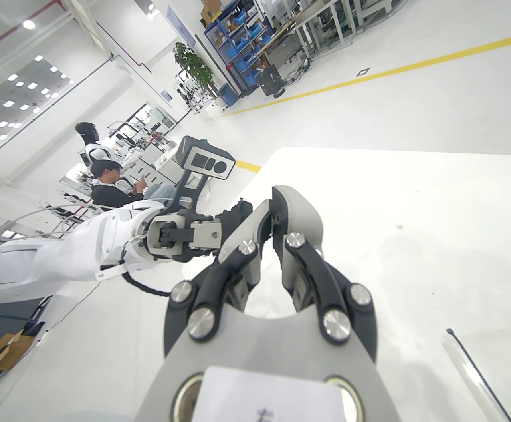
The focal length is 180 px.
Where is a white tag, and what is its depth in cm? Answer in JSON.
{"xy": [231, 395], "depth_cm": 4.3}
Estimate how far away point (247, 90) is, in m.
4.47
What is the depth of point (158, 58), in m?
4.83
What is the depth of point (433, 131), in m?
1.14
